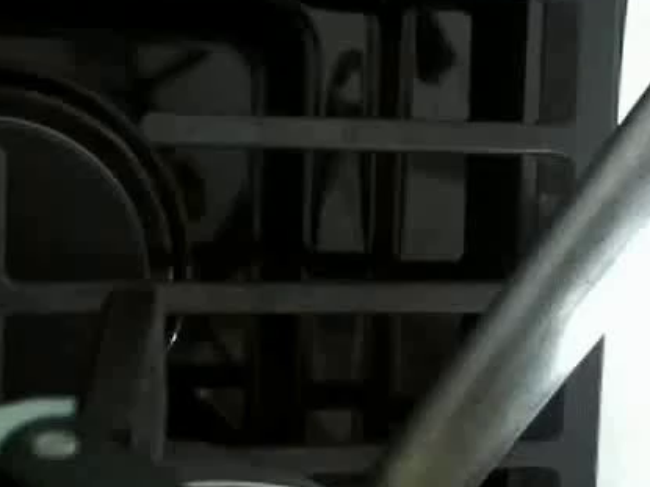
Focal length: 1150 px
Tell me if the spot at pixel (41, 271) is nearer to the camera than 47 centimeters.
Yes
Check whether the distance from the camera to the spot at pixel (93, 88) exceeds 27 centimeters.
Yes
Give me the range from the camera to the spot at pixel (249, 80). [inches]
15.9 inches
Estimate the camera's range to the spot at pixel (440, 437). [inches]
11.0 inches
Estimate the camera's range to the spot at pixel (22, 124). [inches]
14.3 inches
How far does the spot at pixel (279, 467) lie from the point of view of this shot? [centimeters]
36.9 centimeters
